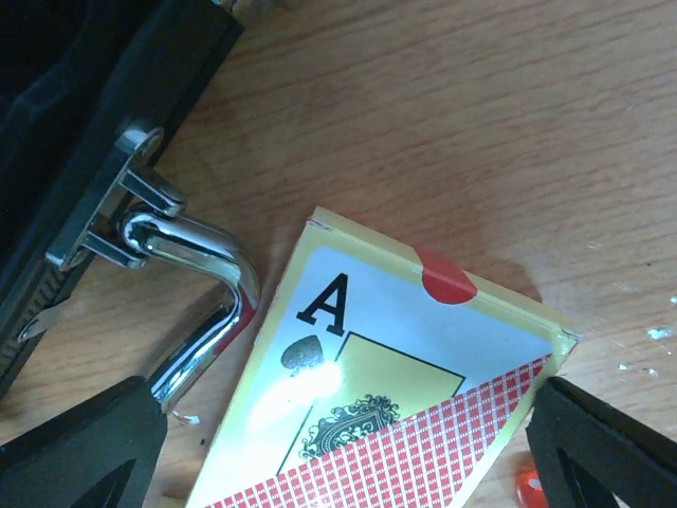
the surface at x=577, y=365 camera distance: 0.113 metres
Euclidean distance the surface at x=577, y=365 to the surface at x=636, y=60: 0.076 metres
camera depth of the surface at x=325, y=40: 0.092 metres
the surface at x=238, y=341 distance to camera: 0.115 metres
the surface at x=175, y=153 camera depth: 0.101 metres
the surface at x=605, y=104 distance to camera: 0.093 metres
